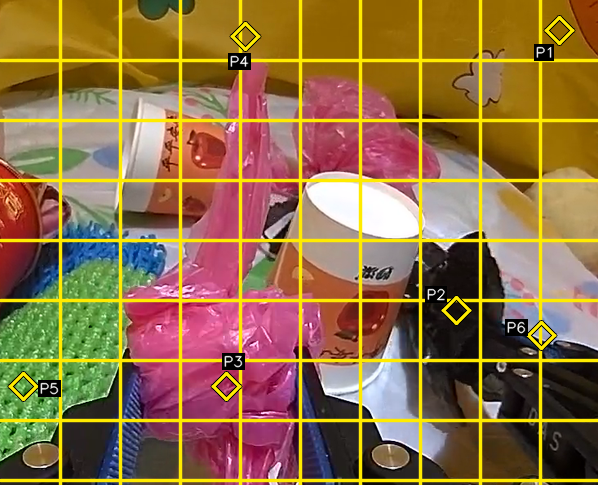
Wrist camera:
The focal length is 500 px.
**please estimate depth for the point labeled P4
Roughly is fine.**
42 centimeters

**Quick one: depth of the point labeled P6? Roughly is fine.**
30 centimeters

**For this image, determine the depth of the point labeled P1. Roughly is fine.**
50 centimeters

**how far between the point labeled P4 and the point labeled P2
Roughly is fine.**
32 centimeters

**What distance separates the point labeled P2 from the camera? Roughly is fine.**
21 centimeters

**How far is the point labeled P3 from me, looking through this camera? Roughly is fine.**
10 centimeters

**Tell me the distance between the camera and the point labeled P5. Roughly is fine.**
13 centimeters

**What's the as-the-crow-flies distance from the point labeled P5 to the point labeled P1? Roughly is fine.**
63 centimeters

